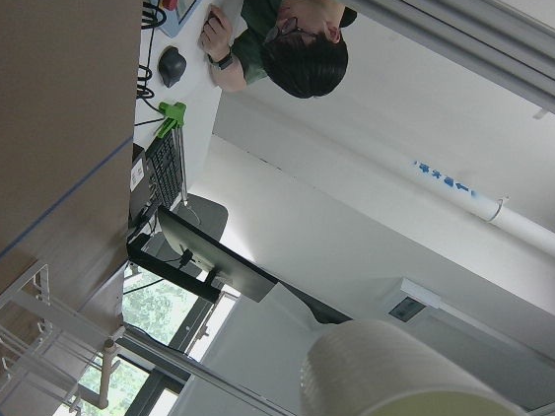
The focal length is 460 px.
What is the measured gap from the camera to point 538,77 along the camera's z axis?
45.8 cm

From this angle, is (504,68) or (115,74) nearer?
(504,68)

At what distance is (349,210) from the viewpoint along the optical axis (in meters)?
2.415

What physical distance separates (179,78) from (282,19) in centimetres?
34.4

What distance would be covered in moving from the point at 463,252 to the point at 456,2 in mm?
2184

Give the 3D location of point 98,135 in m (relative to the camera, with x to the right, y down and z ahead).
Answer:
(-0.261, -0.106, 0.669)

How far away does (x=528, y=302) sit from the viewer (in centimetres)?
235.9

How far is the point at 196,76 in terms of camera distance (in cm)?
124.2

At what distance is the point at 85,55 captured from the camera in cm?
54.6

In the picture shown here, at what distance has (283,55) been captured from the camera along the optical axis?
117.6 centimetres

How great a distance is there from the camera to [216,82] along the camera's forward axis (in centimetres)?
138.3

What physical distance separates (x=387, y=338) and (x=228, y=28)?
1.080m

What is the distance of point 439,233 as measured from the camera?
2.461 m

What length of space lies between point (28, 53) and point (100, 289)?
676 millimetres

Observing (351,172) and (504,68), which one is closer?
(504,68)

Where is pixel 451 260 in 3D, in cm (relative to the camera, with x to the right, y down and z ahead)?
(90.3, 27.4, 237.5)

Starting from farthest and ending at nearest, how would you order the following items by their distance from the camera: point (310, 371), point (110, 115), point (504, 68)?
point (110, 115) > point (504, 68) > point (310, 371)

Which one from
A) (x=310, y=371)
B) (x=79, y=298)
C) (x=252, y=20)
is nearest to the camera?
(x=310, y=371)

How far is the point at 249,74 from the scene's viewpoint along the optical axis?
1.404 metres

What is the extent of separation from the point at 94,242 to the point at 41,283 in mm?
143

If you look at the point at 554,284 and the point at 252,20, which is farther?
the point at 554,284

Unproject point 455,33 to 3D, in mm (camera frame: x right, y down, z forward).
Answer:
(178, -175, 462)

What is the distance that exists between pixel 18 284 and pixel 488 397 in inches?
26.01
